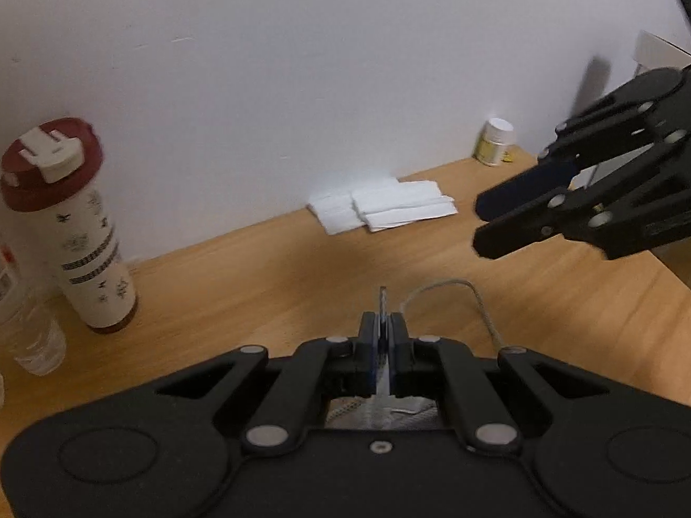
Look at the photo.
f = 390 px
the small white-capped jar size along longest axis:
78 millimetres
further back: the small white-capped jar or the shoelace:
The small white-capped jar
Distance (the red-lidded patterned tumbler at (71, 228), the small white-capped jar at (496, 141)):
561 millimetres
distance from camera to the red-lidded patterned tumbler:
218 millimetres
